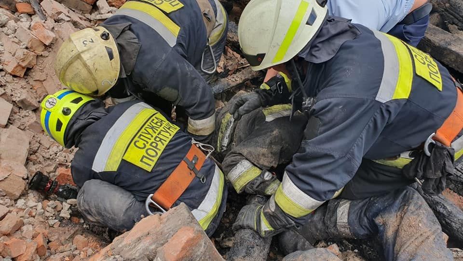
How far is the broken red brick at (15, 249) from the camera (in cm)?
229.7
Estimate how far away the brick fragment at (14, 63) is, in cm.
352.3
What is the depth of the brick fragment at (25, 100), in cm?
346.7
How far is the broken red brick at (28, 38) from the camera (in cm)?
366.8
